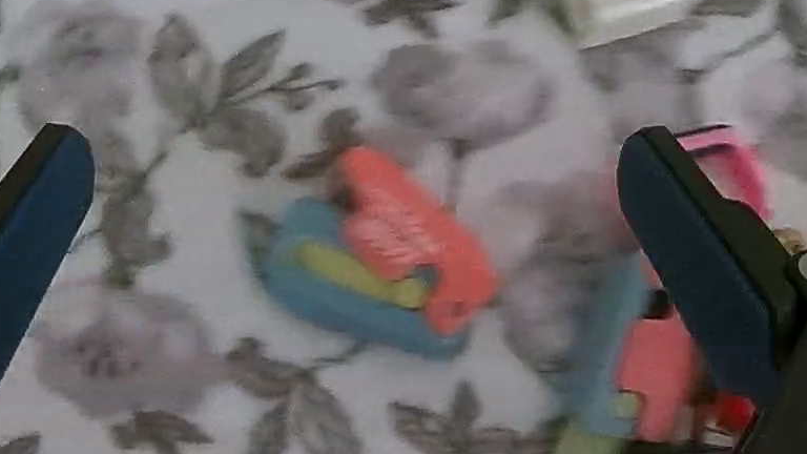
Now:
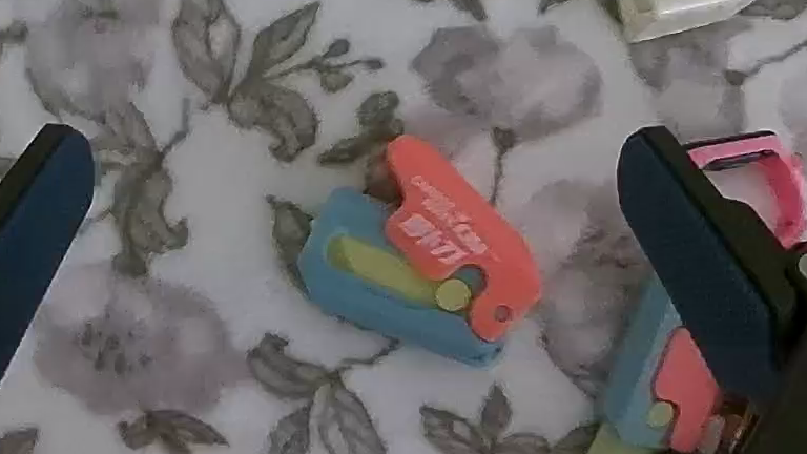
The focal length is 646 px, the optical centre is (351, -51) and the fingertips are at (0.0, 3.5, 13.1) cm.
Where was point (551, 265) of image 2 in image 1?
[509, 263]
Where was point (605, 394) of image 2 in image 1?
[571, 387]
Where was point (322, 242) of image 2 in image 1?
[289, 249]
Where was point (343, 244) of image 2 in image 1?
[308, 250]
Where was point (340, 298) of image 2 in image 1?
[309, 302]
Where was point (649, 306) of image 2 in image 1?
[608, 299]
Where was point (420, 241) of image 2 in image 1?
[373, 244]
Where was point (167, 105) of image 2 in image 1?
[146, 132]
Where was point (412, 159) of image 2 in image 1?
[369, 169]
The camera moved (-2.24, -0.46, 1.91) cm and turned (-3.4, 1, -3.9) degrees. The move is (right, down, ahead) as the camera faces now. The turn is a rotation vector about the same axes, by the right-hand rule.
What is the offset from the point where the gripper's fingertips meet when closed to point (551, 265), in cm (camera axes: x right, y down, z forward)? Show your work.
In image 1: (509, 263)
Lens distortion: too large to triangulate
Depth by eye: about 19.5 cm
Right of the camera: about 6.8 cm
Down from the camera: about 10.8 cm
From the fingertips = (right, down, depth) - fingertips = (6.8, 10.8, 19.5) - (0.0, 3.5, 13.1) = (6.8, 7.3, 6.4) cm
If I closed now, would that point be between the fingertips? no
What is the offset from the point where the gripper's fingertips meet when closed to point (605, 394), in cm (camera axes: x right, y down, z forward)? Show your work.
In image 1: (571, 387)
Lens distortion: too large to triangulate
Depth by eye: about 16.3 cm
Right of the camera: about 8.3 cm
Down from the camera: about 14.6 cm
From the fingertips = (right, down, depth) - fingertips = (8.3, 14.6, 16.3) - (0.0, 3.5, 13.1) = (8.3, 11.1, 3.2) cm
If I closed now, would that point be between the fingertips? no
